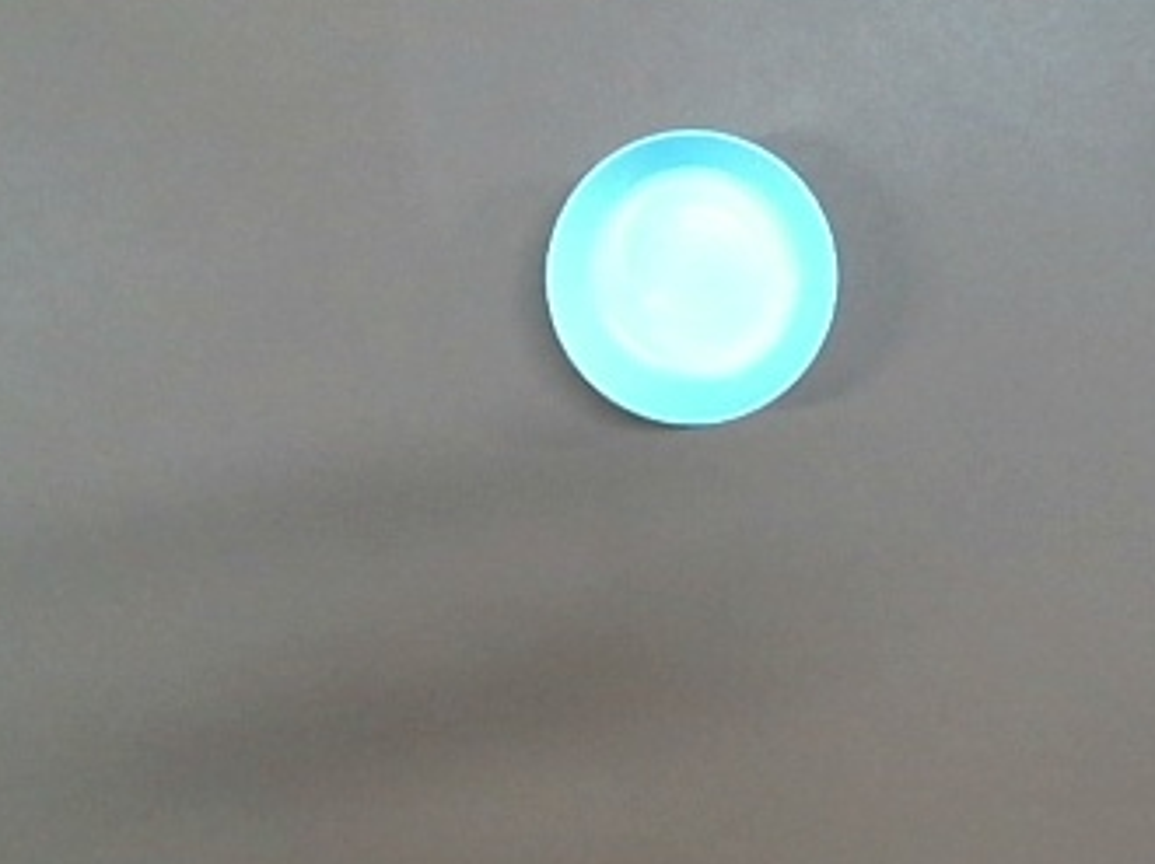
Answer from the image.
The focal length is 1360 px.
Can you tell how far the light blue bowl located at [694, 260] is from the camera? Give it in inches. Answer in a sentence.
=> The estimated depth of the light blue bowl located at [694, 260] from the camera is 23.0 inches.
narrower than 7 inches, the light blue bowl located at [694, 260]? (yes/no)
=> Yes.
